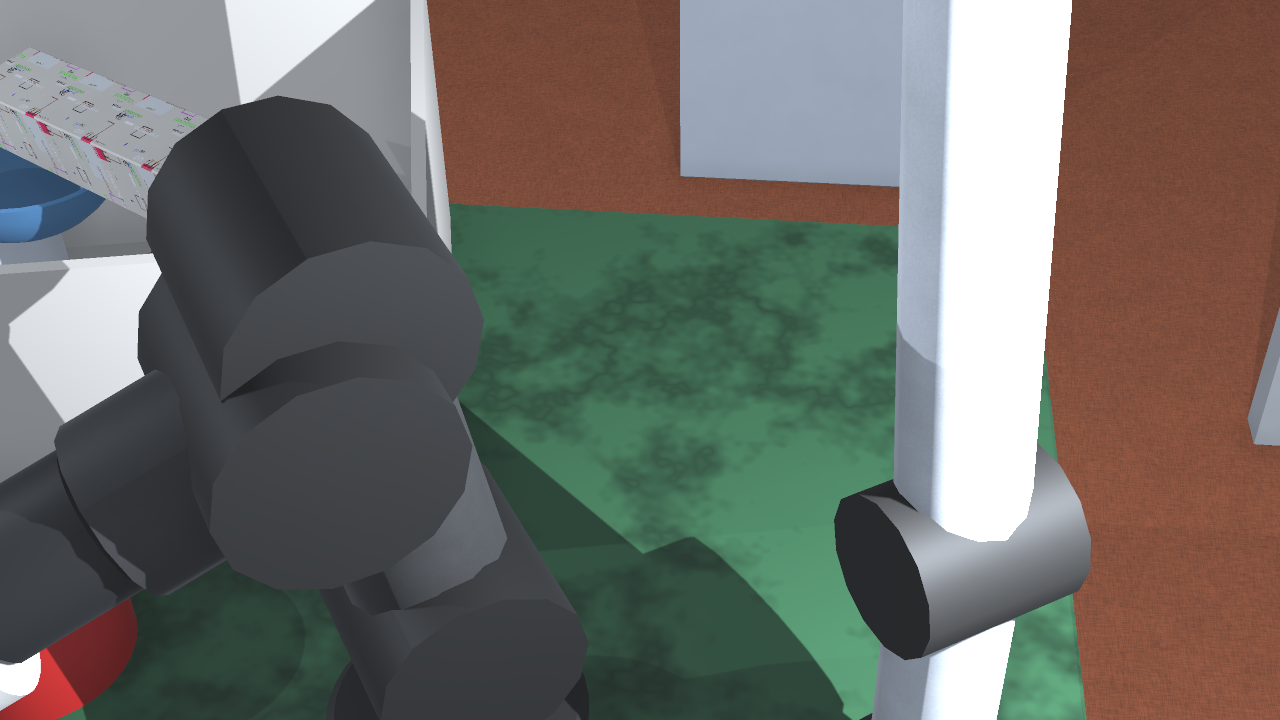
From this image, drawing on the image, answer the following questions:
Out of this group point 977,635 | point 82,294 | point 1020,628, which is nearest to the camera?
point 977,635

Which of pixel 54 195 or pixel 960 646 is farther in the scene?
pixel 54 195

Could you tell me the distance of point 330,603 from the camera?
0.664 metres

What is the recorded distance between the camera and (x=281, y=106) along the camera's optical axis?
553 mm

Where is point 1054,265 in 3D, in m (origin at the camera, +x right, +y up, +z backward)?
(0.572, 0.131, -2.334)

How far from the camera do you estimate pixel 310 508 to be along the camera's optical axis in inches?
20.50

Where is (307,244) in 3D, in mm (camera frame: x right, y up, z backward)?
(-97, 34, -494)

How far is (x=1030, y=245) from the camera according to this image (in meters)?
0.500

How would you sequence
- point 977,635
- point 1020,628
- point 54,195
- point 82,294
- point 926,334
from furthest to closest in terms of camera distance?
point 54,195, point 1020,628, point 82,294, point 977,635, point 926,334

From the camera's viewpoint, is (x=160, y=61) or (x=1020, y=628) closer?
(x=1020, y=628)

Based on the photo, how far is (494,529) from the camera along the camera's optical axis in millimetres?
633

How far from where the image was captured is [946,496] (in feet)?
1.809

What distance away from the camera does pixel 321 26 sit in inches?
37.07

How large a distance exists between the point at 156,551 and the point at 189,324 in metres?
0.072

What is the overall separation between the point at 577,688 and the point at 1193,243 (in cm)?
186.0

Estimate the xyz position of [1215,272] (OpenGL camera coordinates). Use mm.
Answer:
(789, 120, -2316)

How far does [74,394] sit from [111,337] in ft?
0.127

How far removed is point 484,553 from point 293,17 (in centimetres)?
42.7

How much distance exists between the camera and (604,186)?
2.499 meters

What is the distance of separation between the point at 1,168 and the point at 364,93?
0.663 ft

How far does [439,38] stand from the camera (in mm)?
2841

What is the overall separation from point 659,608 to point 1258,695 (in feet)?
3.880
